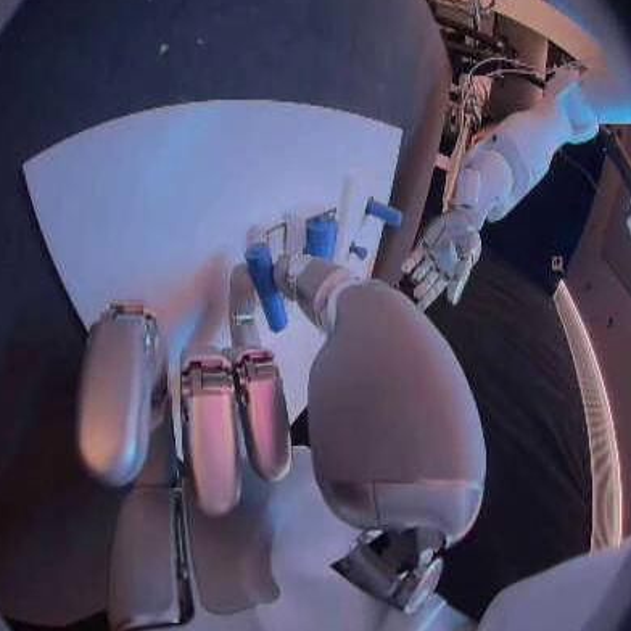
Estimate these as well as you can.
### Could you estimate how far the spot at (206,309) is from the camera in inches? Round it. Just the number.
5

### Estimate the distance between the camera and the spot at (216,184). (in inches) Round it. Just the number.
4

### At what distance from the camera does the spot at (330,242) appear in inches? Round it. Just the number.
7

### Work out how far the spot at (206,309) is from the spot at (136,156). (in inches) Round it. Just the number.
3

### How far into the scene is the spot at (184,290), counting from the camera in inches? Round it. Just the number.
4

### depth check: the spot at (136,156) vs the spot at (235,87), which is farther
spot at (235,87)

